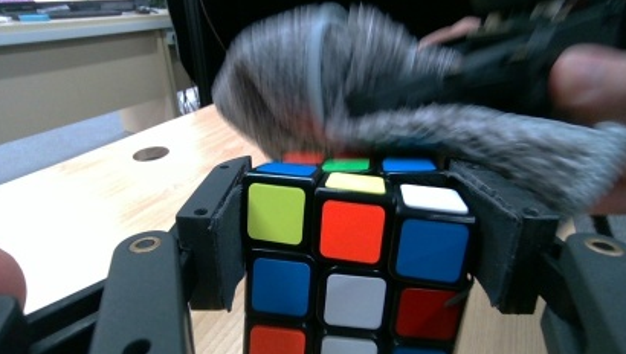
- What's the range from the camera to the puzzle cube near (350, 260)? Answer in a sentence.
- The distance between the lens and the puzzle cube near (350, 260) is 8.7 centimeters.
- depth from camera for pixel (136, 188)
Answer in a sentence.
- In camera coordinates, pixel (136, 188) has a depth of 39.5 centimeters.
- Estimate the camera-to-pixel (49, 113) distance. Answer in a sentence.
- From where the picture was taken, pixel (49, 113) is about 138.0 centimeters away.
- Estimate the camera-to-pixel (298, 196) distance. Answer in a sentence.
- Pixel (298, 196) has a depth from the camera of 8.6 centimeters.
